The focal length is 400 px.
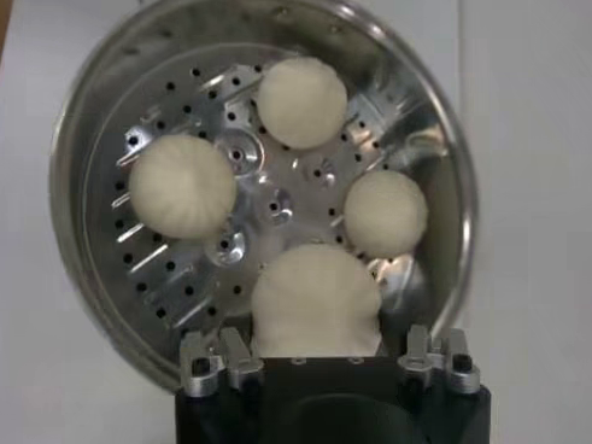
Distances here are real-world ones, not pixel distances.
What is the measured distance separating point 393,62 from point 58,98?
0.354 meters

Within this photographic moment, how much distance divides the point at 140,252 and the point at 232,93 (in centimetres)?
15.0

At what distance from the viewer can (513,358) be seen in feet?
1.555

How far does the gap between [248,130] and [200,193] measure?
0.300ft

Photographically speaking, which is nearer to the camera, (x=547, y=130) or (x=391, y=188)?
(x=391, y=188)

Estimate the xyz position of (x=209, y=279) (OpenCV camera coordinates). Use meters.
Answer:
(-0.066, 0.044, 0.303)

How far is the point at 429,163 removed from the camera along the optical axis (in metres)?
0.344

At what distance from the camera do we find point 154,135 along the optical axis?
1.006ft

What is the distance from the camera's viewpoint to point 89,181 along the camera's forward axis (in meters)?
0.276

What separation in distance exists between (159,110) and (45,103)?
0.203 metres

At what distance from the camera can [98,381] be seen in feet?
1.296

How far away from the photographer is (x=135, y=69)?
288 millimetres

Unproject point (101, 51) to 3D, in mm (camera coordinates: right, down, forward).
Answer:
(-113, -99, 232)

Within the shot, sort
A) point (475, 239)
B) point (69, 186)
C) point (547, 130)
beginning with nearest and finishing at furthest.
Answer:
point (69, 186), point (475, 239), point (547, 130)

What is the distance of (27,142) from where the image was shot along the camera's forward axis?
0.414 metres

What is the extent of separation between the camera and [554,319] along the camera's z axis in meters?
0.444

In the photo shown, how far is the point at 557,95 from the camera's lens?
48.2cm

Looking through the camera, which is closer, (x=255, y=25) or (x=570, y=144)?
(x=255, y=25)

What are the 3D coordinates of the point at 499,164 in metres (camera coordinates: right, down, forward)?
(0.280, -0.079, 0.543)

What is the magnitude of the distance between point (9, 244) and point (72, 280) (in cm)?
25.1

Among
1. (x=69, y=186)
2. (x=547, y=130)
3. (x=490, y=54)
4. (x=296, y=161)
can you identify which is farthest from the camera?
(x=490, y=54)

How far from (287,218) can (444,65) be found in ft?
1.450

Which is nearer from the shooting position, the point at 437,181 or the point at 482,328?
the point at 437,181
